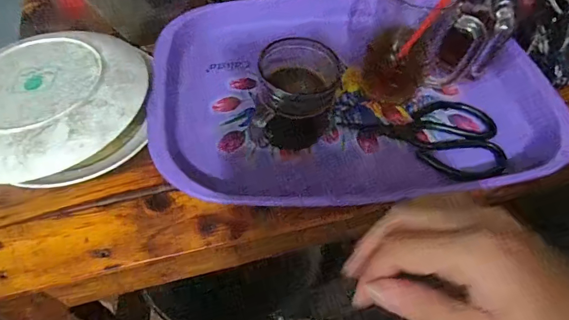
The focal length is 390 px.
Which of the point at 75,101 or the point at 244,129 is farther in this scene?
the point at 244,129

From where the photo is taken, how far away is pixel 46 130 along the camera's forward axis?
305mm

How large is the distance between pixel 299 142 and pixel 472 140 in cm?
18.0

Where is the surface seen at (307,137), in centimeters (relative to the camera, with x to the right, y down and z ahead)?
(2.2, -2.5, 40.4)

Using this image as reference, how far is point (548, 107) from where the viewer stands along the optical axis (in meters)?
0.413

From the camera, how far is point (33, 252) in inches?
12.49

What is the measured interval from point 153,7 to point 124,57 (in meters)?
0.139

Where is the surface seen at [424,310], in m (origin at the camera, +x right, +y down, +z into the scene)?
(0.065, 0.070, 0.194)

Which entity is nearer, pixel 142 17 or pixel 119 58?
pixel 119 58

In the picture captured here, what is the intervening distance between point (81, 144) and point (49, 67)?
0.103 meters

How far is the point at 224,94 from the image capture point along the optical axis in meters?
0.431

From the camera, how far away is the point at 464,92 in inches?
18.46

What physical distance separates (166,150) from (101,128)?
58 mm

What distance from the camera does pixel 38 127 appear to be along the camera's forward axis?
30.6 cm

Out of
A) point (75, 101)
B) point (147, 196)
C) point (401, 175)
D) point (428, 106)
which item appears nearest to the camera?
point (75, 101)

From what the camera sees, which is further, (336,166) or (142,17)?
(142,17)

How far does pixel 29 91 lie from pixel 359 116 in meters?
0.327

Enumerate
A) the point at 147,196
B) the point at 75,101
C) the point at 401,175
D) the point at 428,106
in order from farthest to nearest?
the point at 428,106
the point at 401,175
the point at 147,196
the point at 75,101

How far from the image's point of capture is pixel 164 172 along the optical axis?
1.088 feet

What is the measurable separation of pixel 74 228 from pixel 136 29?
0.258 metres

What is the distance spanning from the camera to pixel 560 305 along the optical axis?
18.2cm

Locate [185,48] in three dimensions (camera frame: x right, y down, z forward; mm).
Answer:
(-116, -131, 436)

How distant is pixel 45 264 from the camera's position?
0.313 meters
